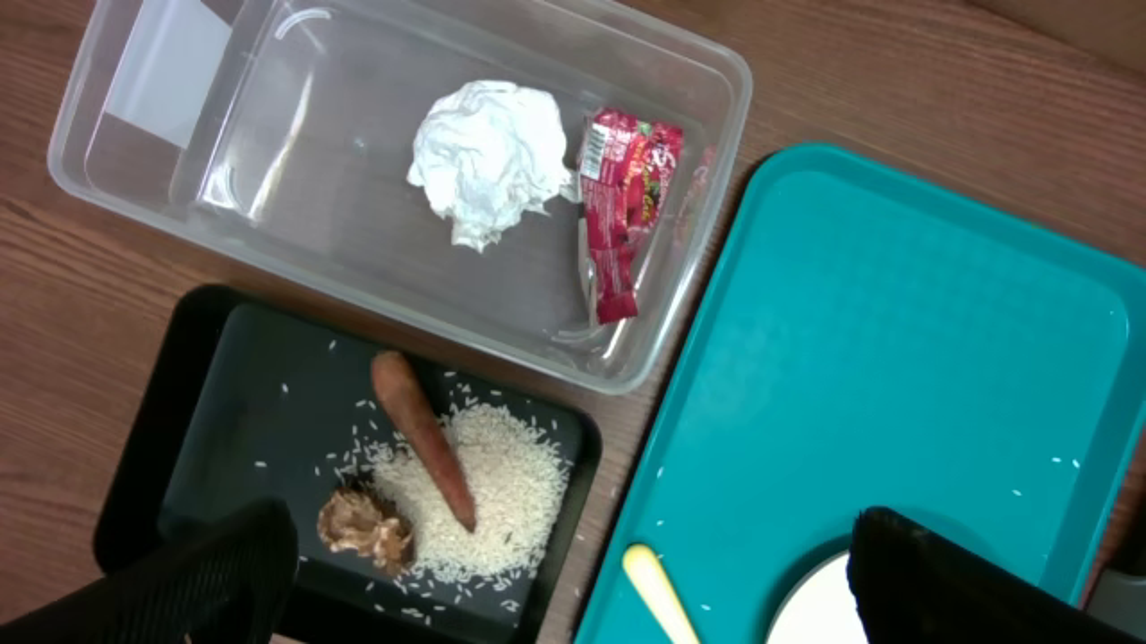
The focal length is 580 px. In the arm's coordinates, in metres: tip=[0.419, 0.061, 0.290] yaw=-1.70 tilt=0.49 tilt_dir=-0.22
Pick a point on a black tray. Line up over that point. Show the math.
Black tray: pixel (221, 421)
Where the gripper would land: (552, 387)
Error right in the picture ≈ -0.219 m
Error up in the picture ≈ -0.024 m
Picture right, in the arm's axes = (cos(yaw), sin(yaw)) = (cos(-1.70), sin(-1.70)) = (-0.129, -0.992)
Picture up, in the arm's axes = (-sin(yaw), cos(yaw)) = (0.992, -0.129)
Move = error right * picture right + error up * picture up = -0.219 * (-0.129, -0.992) + (-0.024) * (0.992, -0.129) = (0.004, 0.220) m
Goal = tip + move = (0.419, 0.061) + (0.004, 0.220) = (0.423, 0.281) m
Distance to move = sqrt(0.004^2 + 0.220^2) = 0.220 m
Lined up before the move (within 0.02 m)? 0.220 >= 0.02, so no
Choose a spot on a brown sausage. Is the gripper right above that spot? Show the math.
Brown sausage: pixel (400, 394)
Where the gripper would land: (552, 387)
Error right in the picture ≈ -0.095 m
Error up in the picture ≈ -0.002 m
Picture right, in the arm's axes = (cos(yaw), sin(yaw)) = (cos(-1.70), sin(-1.70)) = (-0.129, -0.992)
Picture up, in the arm's axes = (-sin(yaw), cos(yaw)) = (0.992, -0.129)
Move = error right * picture right + error up * picture up = -0.095 * (-0.129, -0.992) + (-0.002) * (0.992, -0.129) = (0.010, 0.094) m
Goal = tip + move = (0.419, 0.061) + (0.010, 0.094) = (0.429, 0.155) m
Distance to move = sqrt(0.010^2 + 0.094^2) = 0.095 m
Lined up (within 0.02 m)? 0.095 >= 0.02, so no
